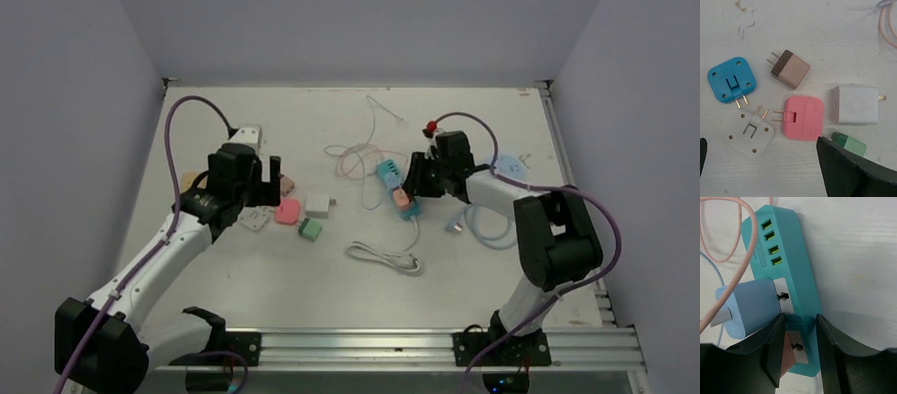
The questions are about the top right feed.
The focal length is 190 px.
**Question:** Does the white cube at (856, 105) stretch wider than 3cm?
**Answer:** yes

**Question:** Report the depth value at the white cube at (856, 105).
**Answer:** 0.258m

